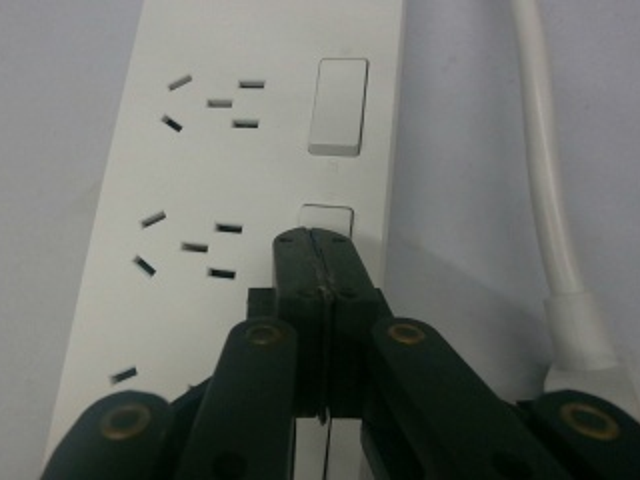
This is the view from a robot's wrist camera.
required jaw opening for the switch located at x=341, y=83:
13 mm
